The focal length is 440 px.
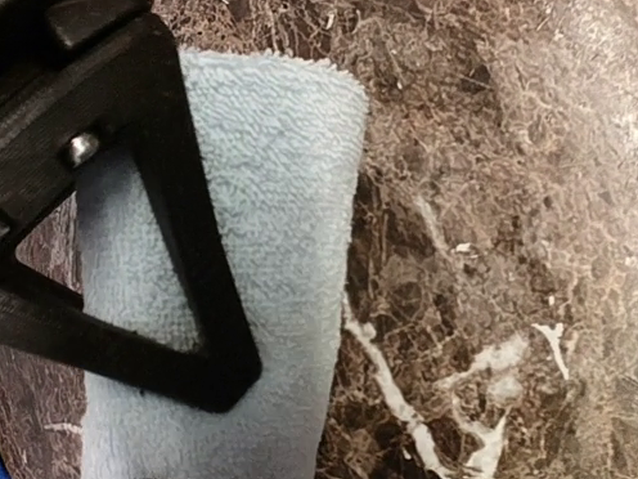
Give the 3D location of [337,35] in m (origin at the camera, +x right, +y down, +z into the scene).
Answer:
(0.007, -0.067, 0.134)

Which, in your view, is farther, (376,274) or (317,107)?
(376,274)

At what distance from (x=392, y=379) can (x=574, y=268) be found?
0.196 feet

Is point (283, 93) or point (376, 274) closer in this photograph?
point (283, 93)

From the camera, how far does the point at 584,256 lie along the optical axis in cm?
10.4

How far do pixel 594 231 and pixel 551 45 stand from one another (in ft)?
0.18

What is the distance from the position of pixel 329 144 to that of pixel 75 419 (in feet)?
0.58

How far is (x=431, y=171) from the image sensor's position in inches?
4.78

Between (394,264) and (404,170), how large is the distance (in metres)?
0.03

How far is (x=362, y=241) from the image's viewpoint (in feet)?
0.42

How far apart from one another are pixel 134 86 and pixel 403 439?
11.4cm

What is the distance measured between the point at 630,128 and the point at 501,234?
5.0cm

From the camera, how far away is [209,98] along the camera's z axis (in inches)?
3.43

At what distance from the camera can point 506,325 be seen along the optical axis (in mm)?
111

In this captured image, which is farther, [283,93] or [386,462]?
[386,462]

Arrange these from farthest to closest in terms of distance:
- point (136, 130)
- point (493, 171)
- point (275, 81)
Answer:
point (493, 171) → point (275, 81) → point (136, 130)

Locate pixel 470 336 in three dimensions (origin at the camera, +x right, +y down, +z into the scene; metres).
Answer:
(0.042, 0.026, 0.114)

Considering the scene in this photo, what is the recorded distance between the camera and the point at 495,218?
11.4 centimetres

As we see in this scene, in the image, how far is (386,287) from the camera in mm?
124

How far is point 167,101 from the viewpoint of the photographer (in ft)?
0.23

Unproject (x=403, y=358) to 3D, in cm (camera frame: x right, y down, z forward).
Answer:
(2.4, 3.3, 12.1)

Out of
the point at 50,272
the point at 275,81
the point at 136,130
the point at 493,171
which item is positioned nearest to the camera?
the point at 136,130

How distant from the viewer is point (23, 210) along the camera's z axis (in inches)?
2.25
